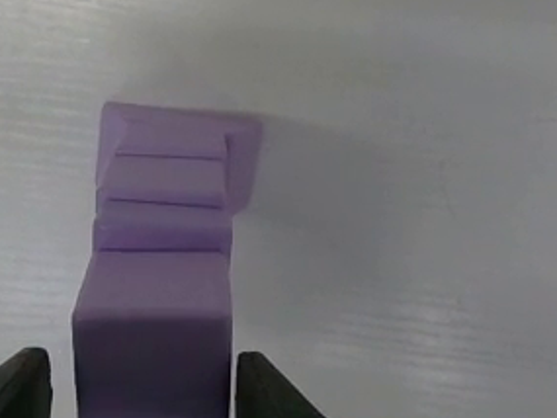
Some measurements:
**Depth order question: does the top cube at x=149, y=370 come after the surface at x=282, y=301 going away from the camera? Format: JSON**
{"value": false}

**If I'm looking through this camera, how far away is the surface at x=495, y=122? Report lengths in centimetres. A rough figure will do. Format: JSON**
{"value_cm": 27}

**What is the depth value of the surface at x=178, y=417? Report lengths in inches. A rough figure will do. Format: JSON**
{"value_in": 5}

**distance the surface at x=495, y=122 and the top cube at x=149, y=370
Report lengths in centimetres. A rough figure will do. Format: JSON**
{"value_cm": 17}

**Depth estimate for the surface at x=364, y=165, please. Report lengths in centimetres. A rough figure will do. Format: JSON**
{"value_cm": 27}

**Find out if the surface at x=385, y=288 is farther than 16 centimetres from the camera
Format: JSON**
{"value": true}

